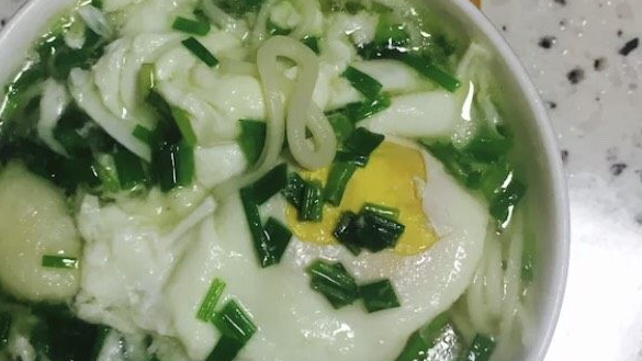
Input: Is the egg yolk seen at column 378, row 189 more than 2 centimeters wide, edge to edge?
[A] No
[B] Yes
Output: B
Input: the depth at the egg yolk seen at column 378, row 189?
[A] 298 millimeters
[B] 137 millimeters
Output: A
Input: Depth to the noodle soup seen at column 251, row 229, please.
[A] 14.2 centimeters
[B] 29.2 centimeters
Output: B
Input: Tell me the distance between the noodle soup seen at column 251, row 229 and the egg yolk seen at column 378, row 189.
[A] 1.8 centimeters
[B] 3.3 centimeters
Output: B
